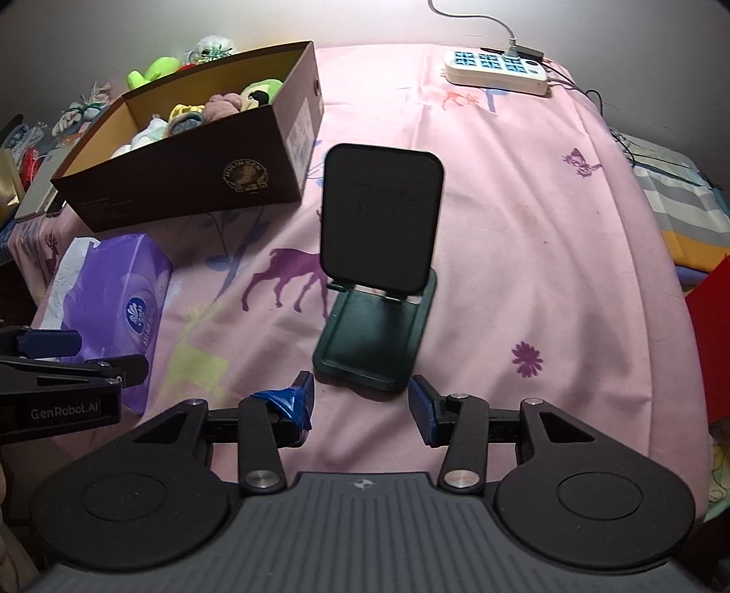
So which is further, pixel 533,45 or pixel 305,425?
It's pixel 533,45.
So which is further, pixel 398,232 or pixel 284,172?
It's pixel 284,172.
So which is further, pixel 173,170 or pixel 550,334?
It's pixel 173,170.
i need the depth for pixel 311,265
Close to 285mm.
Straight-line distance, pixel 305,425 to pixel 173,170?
About 291mm.
